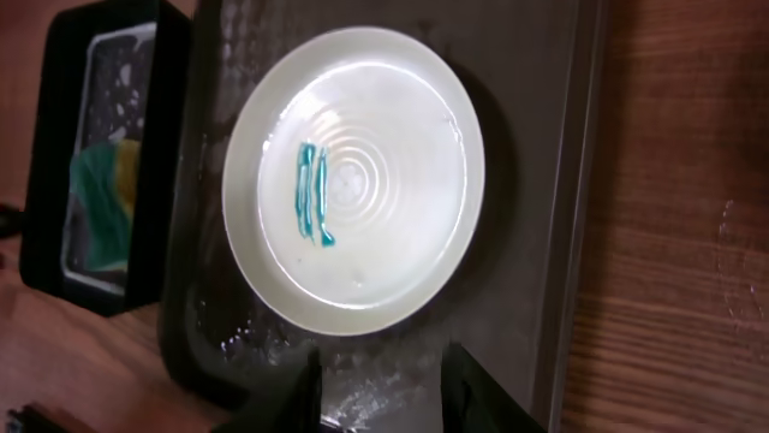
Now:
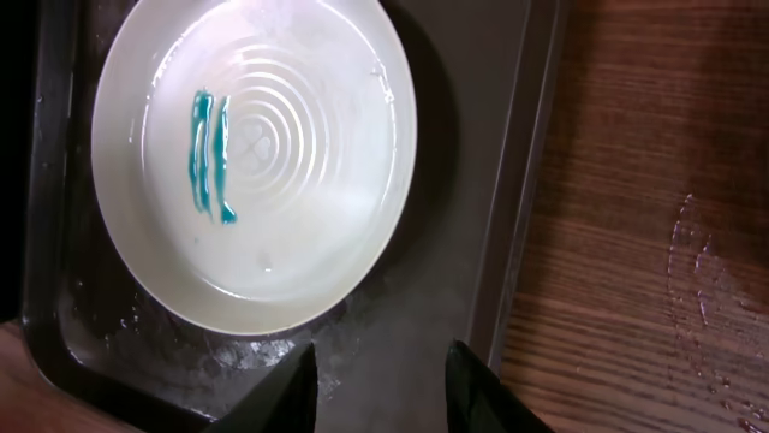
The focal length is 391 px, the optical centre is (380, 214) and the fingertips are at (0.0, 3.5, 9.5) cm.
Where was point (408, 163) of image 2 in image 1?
[478, 187]
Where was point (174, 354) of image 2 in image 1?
[280, 357]
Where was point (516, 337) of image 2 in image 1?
[581, 333]
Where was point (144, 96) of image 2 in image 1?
[261, 149]
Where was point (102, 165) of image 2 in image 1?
[229, 203]
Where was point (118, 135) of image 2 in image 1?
[241, 180]
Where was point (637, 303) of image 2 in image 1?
[692, 298]
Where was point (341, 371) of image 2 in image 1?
[425, 374]
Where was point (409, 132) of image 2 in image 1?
[477, 162]
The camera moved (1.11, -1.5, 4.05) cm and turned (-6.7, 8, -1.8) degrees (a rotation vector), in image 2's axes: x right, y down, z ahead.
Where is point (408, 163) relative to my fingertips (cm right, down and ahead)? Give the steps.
Same point in image 1: (478, 187)
Lens distortion: small
Without the rotation = (478, 187) rotated by (6.7, -8, 1.8) degrees = (424, 144)
Disparity in y = 144 - 163 = -19 px
Pixels from centre = 144 - 214 = -70 px
Depth = (focal length * move down - pixels from centre * move ahead) / disparity = (391 * (-1.5) - (-70) * 4.05) / (-19) = (-586.5 - (-283.5)) / (-19) = -303 / (-19) = 15.9 cm
Right of the camera = (x - centre x) * depth / focal length = (408 - 380) * 15.9 / 391 = 1.1 cm
Down from the camera = (y - centre y) * depth / focal length = (163 - 214) * 15.9 / 391 = -2.1 cm
Offset = (right, down, depth) - fingertips = (1.1, -2.1, 15.9) - (0.0, 3.5, 9.5) = (1.1, -5.6, 6.4) cm
Would the fingertips close on that exact spot? no
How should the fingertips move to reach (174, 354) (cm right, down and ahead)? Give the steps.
Same point in image 1: (280, 357)
Lens distortion: small
Without the rotation = (280, 357) rotated by (6.7, -8, 1.8) degrees = (220, 308)
Disparity in x = 220 - 174 = 46 px
Pixels from centre = 220 - 380 = -160 px
Depth = (focal length * move right - pixels from centre * move ahead) / disparity = (391 * 1.11 - (-160) * 4.05) / 46 = (434.01 - (-648)) / 46 = 1082.01 / 46 = 23.5 cm
Right of the camera = (x - centre x) * depth / focal length = (174 - 380) * 23.5 / 391 = -12.4 cm
Down from the camera = (y - centre y) * depth / focal length = (354 - 214) * 23.5 / 391 = 8.4 cm
Offset = (right, down, depth) - fingertips = (-12.4, 8.4, 23.5) - (0.0, 3.5, 9.5) = (-12.4, 4.9, 14.0) cm
Would the fingertips close on that exact spot? no
